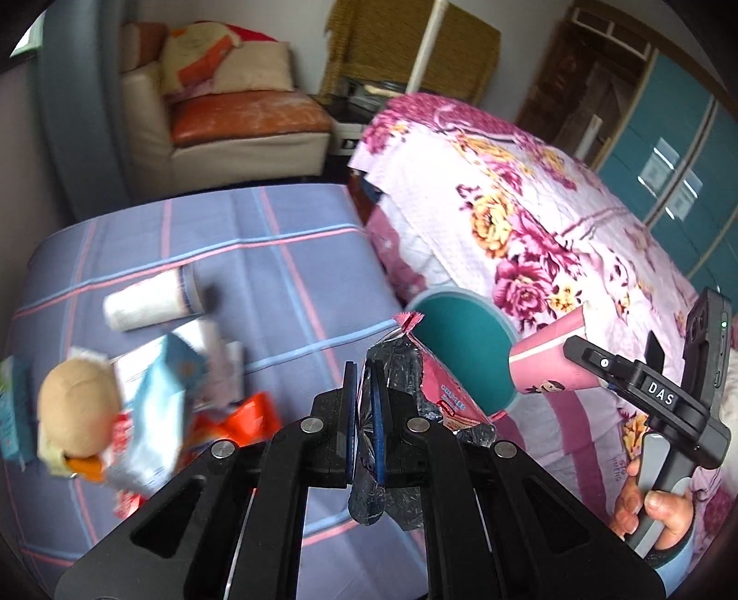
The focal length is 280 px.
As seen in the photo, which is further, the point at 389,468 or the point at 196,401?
the point at 196,401

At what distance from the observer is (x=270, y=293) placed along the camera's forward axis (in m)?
0.311

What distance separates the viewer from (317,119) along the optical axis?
37.24 inches

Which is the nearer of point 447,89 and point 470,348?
point 470,348

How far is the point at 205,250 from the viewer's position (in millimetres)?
324

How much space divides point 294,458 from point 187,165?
3.624 feet

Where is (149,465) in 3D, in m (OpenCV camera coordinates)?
(-0.137, 0.107, 0.122)

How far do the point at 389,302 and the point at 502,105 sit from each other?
287.4 cm

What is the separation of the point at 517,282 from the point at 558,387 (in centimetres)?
30.3

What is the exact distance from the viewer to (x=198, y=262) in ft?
1.020

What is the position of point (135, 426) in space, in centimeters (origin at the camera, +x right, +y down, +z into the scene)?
(-15.8, 8.8, 13.8)

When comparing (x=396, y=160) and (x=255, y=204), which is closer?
(x=255, y=204)

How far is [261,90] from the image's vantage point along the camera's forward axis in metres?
1.003

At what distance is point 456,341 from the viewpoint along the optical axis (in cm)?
55.0

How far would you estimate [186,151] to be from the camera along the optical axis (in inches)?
30.17

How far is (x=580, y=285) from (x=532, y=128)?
3166 millimetres

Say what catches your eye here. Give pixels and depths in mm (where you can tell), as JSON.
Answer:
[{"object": "pink snack wrapper", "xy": [427, 383]}, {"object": "orange wrapper", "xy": [245, 418], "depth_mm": 186}, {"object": "floral cover", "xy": [531, 208], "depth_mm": 474}, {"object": "bench", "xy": [295, 273], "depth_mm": 338}, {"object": "light blue packet", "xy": [157, 397], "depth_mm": 147}]

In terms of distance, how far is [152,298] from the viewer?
225mm
